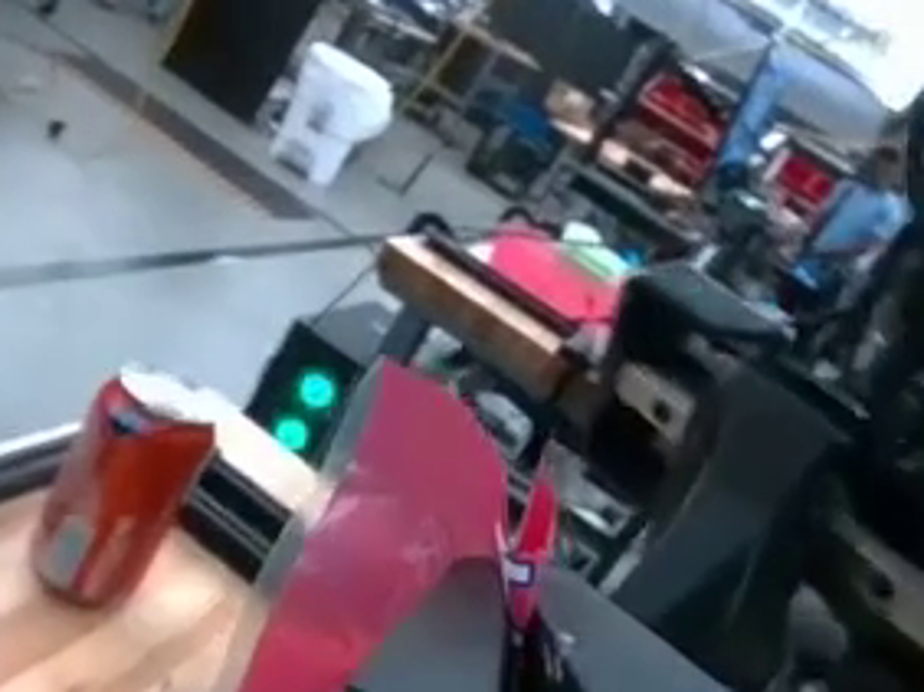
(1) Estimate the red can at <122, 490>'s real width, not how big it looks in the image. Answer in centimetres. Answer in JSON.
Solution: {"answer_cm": 6.5}
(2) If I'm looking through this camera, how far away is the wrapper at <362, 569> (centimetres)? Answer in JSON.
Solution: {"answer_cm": 11.1}
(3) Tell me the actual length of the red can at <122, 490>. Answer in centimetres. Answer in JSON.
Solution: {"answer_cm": 13.2}
